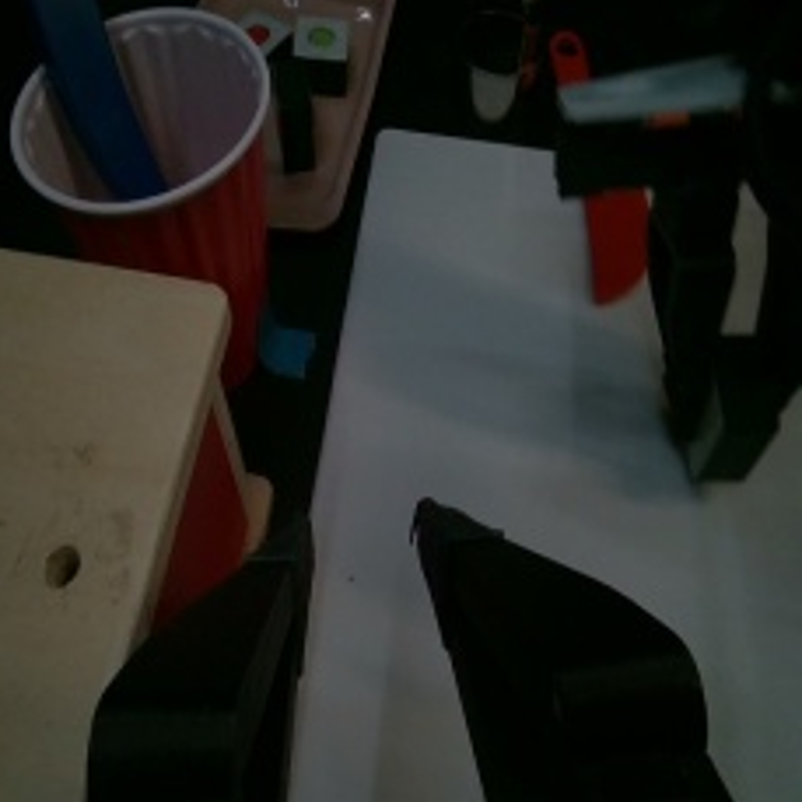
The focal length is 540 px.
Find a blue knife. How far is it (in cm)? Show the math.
Position in the image: (75, 64)
Edges: (62, 105), (121, 83)
Size in pixels = √((121 - 62)² + (105 - 83)²) = 63 px
Physical size ≈ 2.4 cm
Distance from the camera = focal length · physical size / size in pixels = 540 · 2.4 / 63 = 20.6 cm
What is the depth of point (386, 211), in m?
0.315
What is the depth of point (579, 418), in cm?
25.9
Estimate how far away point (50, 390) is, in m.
0.149
